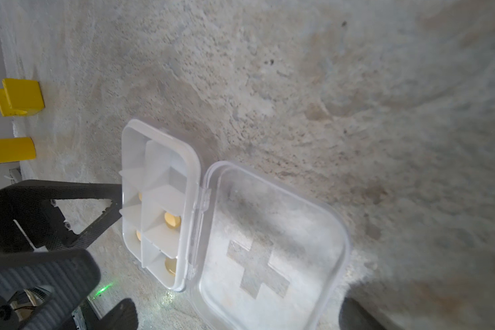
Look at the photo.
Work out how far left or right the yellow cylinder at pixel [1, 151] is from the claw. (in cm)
31.2 cm to the left
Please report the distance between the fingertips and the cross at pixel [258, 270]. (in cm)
approximately 3.0 cm
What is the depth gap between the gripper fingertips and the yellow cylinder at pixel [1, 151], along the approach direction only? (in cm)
approximately 22.0 cm
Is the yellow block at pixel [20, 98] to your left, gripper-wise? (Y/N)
Y
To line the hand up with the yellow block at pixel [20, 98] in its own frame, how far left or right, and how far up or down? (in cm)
24.0 cm to the left / 5.2 cm up
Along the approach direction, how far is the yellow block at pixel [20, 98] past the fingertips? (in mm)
approximately 199 mm
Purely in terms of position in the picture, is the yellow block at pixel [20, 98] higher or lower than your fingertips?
higher
